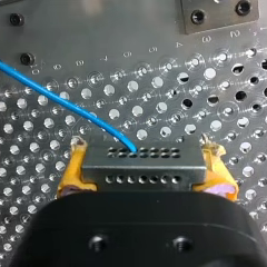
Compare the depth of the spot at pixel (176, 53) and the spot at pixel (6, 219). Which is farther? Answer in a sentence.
Of the spot at pixel (176, 53) and the spot at pixel (6, 219), the more distant from the viewpoint is the spot at pixel (6, 219).
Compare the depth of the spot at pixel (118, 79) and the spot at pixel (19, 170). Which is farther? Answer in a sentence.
Of the spot at pixel (118, 79) and the spot at pixel (19, 170), the more distant from the viewpoint is the spot at pixel (19, 170).
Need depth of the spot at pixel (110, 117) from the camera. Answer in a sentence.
By my estimate, the spot at pixel (110, 117) is 28.1 cm from the camera.
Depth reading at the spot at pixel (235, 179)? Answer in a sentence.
The spot at pixel (235, 179) is at a depth of 29.2 cm.
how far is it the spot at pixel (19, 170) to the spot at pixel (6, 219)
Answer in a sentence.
distance from the spot at pixel (19, 170) to the spot at pixel (6, 219) is roughly 5.7 cm
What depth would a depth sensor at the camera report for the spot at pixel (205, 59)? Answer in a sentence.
The distance from the camera to the spot at pixel (205, 59) is 26.4 cm.
